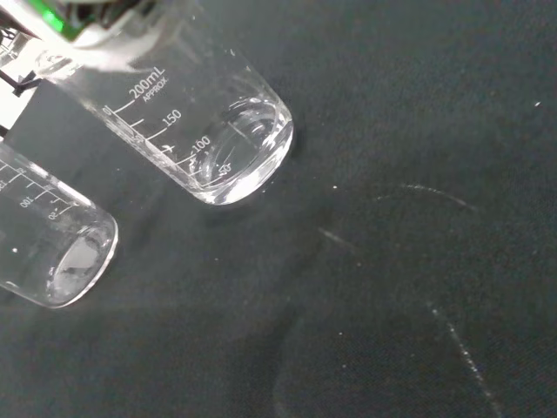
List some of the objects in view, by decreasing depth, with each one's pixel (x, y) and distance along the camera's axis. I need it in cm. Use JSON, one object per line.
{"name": "clear glass beaker", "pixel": [56, 244], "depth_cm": 27.8}
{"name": "clear glass beaker", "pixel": [186, 100], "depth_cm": 21.5}

